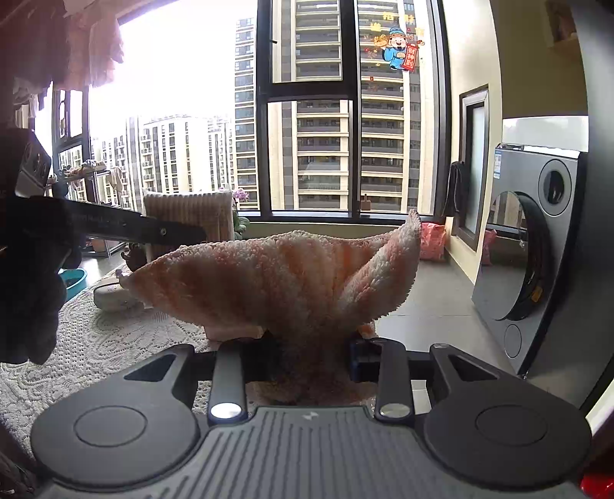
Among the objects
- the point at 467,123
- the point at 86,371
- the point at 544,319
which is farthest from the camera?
the point at 467,123

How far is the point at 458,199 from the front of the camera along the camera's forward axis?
1.665 metres

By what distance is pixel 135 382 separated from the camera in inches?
2.53

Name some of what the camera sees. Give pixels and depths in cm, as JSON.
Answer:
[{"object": "fluffy pink-orange towel", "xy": [276, 284], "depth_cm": 11.0}, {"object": "washing machine", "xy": [537, 246], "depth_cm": 71.6}]

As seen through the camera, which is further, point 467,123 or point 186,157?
point 186,157

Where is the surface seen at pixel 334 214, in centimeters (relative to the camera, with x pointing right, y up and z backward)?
(18.7, 34.3, -217.4)

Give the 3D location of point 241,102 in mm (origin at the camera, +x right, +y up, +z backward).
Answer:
(-526, 1209, -1936)

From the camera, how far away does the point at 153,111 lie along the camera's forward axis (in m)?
2.036

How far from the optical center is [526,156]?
809 millimetres

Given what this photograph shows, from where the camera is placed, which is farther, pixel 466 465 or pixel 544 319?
pixel 544 319

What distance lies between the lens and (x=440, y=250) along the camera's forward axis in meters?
1.891

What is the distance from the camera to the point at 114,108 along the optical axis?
6.655 feet

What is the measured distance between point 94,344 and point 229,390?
38.3 centimetres

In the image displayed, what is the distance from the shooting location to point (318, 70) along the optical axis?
174.9cm

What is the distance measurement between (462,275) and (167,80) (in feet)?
9.023

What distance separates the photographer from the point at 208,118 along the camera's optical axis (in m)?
2.022

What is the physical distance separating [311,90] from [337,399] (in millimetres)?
2123

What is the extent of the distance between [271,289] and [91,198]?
2951 mm
